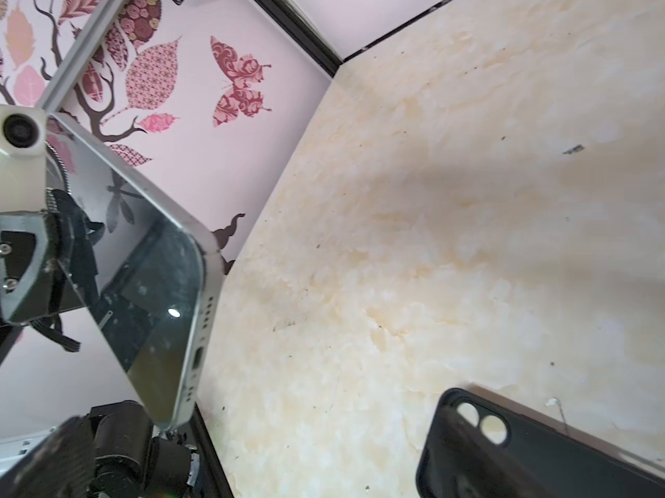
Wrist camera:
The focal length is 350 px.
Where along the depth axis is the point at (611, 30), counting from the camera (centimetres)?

33.9 centimetres.

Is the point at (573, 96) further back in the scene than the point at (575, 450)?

Yes.

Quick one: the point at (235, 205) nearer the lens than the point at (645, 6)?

No.

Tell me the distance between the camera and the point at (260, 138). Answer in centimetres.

77.6 centimetres.

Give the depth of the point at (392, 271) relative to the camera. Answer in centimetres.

38.3 centimetres.

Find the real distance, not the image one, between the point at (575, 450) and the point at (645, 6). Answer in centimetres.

32.3 centimetres.

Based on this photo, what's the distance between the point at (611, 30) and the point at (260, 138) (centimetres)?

59.3 centimetres.

